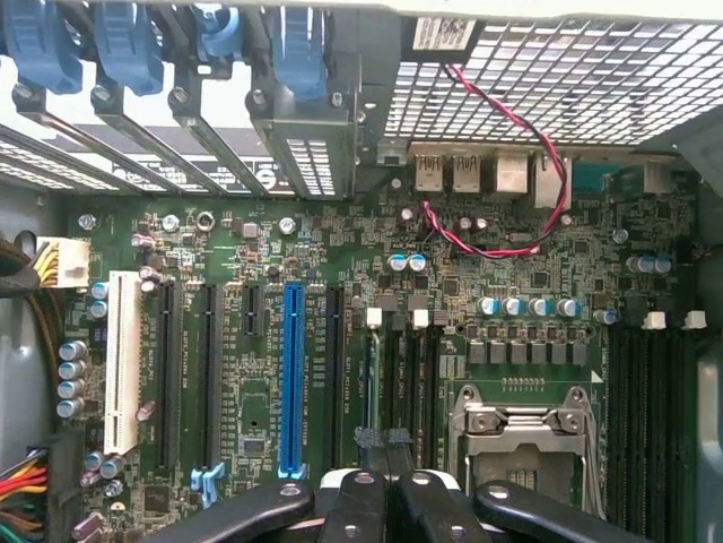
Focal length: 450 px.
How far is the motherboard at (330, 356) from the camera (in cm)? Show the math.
Actual size ≈ 30.4 cm
Edge pixels: (86, 364), (685, 346)
Size in the image = √((685 − 86)² + (364 − 346)²) = 599 px
Distance = focal length × actual size ÷ size in the image = 450 × 30.4 ÷ 599 = 22.8 cm
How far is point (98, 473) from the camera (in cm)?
21.4
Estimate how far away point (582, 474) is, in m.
0.222
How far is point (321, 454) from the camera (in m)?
0.223
